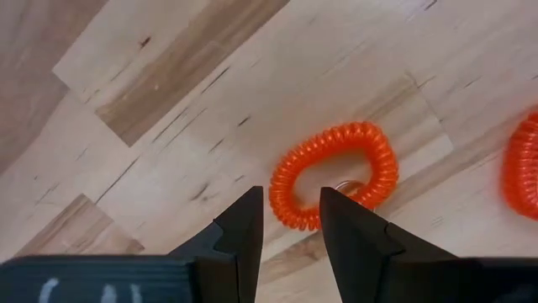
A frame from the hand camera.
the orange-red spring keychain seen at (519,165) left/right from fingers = right 91 millimeters
